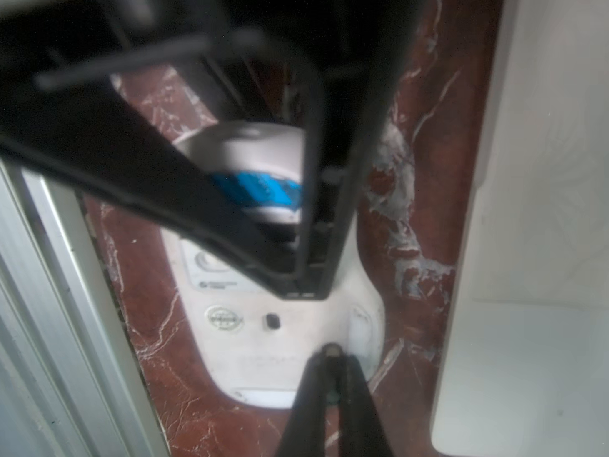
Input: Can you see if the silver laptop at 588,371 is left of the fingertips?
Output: no
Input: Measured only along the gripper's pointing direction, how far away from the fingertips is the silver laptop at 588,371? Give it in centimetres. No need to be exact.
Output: The along-axis distance from the fingertips to the silver laptop at 588,371 works out to 1 cm.
